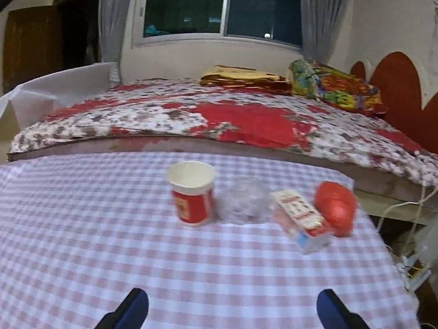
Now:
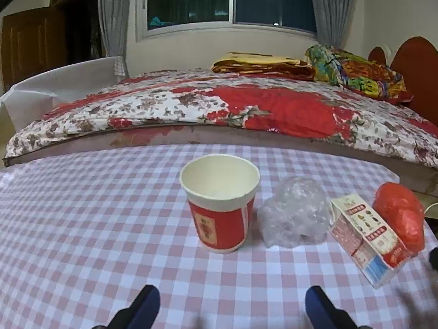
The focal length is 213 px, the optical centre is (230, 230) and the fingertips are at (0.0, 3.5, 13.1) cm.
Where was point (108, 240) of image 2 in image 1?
[106, 230]
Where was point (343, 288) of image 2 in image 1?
[276, 251]
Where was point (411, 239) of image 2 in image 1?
[336, 221]
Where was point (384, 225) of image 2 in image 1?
[312, 211]
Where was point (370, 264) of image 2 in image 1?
[298, 236]
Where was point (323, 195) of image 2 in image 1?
[266, 189]
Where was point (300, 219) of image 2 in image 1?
[245, 204]
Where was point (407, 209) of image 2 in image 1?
[337, 200]
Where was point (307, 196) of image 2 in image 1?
[250, 189]
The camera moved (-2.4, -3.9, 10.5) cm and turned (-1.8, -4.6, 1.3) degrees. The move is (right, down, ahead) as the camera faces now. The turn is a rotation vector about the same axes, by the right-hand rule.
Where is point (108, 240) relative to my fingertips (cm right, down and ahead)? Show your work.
Match in image 1: (106, 230)
Lens distortion: too large to triangulate
Estimated depth ≈ 22.9 cm
Right of the camera ≈ -15.0 cm
Down from the camera ≈ 1.2 cm
From the fingertips = (right, down, depth) - fingertips = (-15.0, 1.2, 22.9) - (0.0, 3.5, 13.1) = (-15.0, -2.3, 9.8) cm
If I closed now, would that point be between the fingertips? no
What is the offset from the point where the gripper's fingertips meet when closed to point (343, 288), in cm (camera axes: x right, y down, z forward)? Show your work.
Match in image 1: (276, 251)
Lens distortion: too large to triangulate
Estimated depth ≈ 18.7 cm
Right of the camera ≈ 11.3 cm
Down from the camera ≈ 5.7 cm
From the fingertips = (right, down, depth) - fingertips = (11.3, 5.7, 18.7) - (0.0, 3.5, 13.1) = (11.3, 2.2, 5.6) cm
If I closed now, would that point be between the fingertips? no
